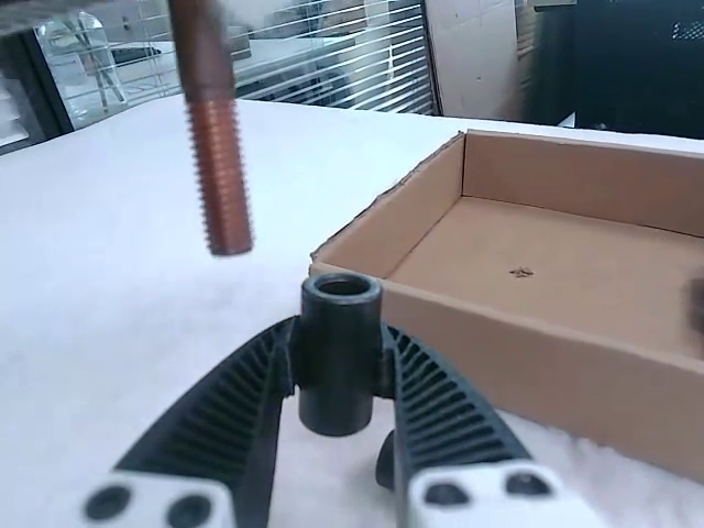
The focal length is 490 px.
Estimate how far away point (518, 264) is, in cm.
24.6
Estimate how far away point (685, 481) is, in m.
0.147
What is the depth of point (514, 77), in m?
1.271
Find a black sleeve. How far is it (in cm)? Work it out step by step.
Location: (341, 331)
Edges: (333, 273), (348, 434)
Apparent size = sqrt((348 - 333)**2 + (434 - 273)**2) = 162 px
Physical size ~ 4.0 cm
Distance from the camera = focal length * physical size / apparent size = 490 * 4.0 / 162 = 12.1 cm
